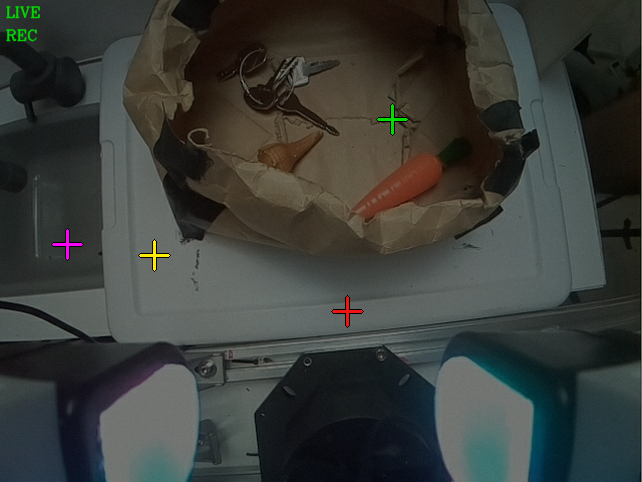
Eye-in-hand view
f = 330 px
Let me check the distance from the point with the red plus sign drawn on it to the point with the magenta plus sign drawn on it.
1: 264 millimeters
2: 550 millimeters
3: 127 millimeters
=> 1
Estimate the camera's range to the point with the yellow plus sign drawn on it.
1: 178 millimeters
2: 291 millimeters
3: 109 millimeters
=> 2
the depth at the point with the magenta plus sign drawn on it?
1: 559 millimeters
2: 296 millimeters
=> 2
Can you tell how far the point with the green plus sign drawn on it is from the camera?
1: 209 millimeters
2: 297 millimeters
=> 2
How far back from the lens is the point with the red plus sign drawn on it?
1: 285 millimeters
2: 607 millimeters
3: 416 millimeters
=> 1
